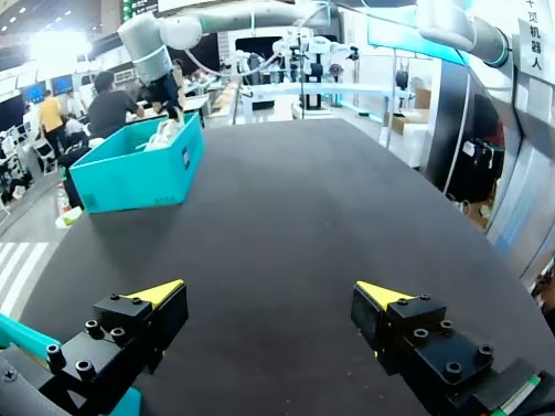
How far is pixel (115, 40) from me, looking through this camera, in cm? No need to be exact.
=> It's 419cm away.
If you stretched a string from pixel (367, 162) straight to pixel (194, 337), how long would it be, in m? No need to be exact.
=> roughly 0.62m
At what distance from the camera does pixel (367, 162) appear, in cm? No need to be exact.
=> Its depth is about 65cm.
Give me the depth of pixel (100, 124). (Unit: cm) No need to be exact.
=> That's 137cm.
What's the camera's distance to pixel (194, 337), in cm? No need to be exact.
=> I'd say 26cm.
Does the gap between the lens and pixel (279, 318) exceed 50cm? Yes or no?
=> no
